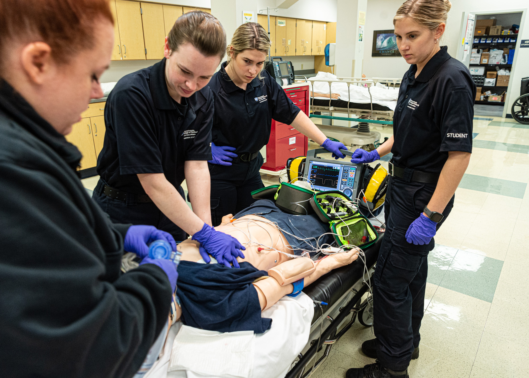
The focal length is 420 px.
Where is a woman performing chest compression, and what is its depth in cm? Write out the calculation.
Pixel: (166, 139)
Edges: (156, 226), (179, 17)
Size in pixels = sqrt((179 - 156)^2 + (226 - 17)^2) = 210 px
Real size: about 70.7 cm
Depth = focal length * real size / size in pixels = 420 * 70.7 / 210 = 141.4 cm
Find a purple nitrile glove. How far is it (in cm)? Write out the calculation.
Pixel: (218, 246)
Edges: (195, 233), (244, 258)
Size in pixels = sqrt((244 - 195)^2 + (258 - 233)^2) = 55 px
Real size: about 19.2 cm
Depth = focal length * real size / size in pixels = 420 * 19.2 / 55 = 146.6 cm
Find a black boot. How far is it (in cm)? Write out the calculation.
Pixel: (373, 350)
Edges: (362, 348), (418, 354)
Size in pixels = sqrt((418 - 362)^2 + (354 - 348)^2) = 56 px
Real size: about 25.0 cm
Depth = focal length * real size / size in pixels = 420 * 25.0 / 56 = 187.5 cm
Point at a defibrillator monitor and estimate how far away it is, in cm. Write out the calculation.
Pixel: (332, 174)
Edges: (305, 163), (357, 184)
Size in pixels = sqrt((357 - 305)^2 + (184 - 163)^2) = 56 px
Real size: about 30.0 cm
Depth = focal length * real size / size in pixels = 420 * 30.0 / 56 = 225.0 cm
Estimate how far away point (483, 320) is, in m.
2.039
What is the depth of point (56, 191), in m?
0.705
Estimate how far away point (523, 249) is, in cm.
262.6
